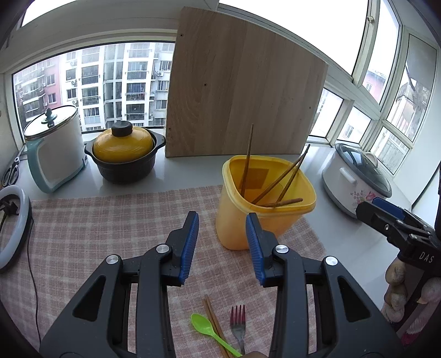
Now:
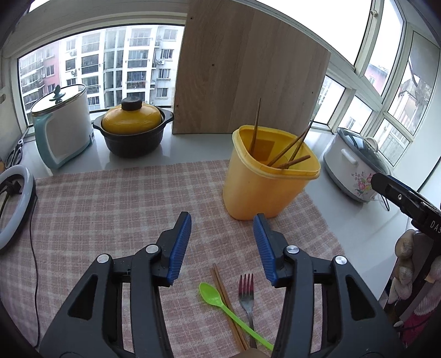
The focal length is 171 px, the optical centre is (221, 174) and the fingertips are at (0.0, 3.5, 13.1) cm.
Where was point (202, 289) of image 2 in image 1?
[194, 319]
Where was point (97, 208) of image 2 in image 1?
[90, 237]
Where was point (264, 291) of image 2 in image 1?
[256, 320]
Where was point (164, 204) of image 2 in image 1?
[156, 234]
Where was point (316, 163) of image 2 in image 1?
[311, 194]
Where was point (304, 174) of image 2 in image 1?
[299, 209]
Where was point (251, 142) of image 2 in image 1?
[242, 174]
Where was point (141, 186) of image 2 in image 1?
[133, 215]
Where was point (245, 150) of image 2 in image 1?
[234, 187]
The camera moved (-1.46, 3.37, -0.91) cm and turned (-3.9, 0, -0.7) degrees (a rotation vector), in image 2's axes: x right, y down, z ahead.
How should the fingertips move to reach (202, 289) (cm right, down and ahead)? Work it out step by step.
In image 1: (194, 319)
Lens distortion: too large to triangulate
Depth by eye ≈ 19.3 cm
Right of the camera ≈ -2.5 cm
Down from the camera ≈ 15.7 cm
Offset = (right, down, depth) − fingertips = (-2.5, 15.7, 19.3) − (0.0, 3.5, 13.1) = (-2.5, 12.2, 6.2) cm
Between the fingers? no
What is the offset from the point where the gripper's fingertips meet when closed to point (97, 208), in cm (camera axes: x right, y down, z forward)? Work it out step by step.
In image 1: (90, 237)
Lens distortion: too large to triangulate
Depth by eye ≈ 24.1 cm
Right of the camera ≈ -22.2 cm
Down from the camera ≈ 6.1 cm
Offset = (right, down, depth) − fingertips = (-22.2, 6.1, 24.1) − (0.0, 3.5, 13.1) = (-22.2, 2.6, 11.0) cm
Between the fingers? no
